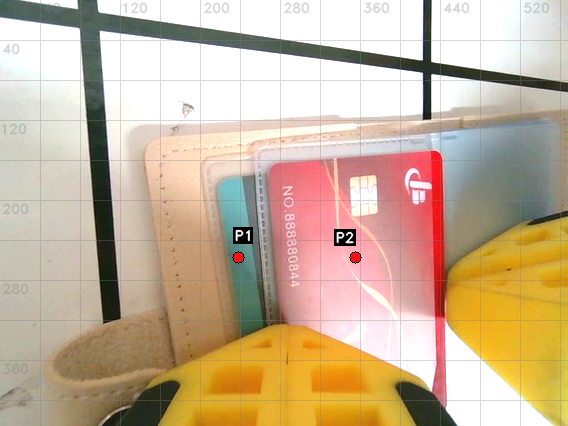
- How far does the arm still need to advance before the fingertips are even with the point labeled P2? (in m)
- 0.014 m
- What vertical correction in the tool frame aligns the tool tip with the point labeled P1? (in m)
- up by 0.024 m
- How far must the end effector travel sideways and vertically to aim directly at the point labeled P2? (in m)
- right by 0.019 m, up by 0.018 m
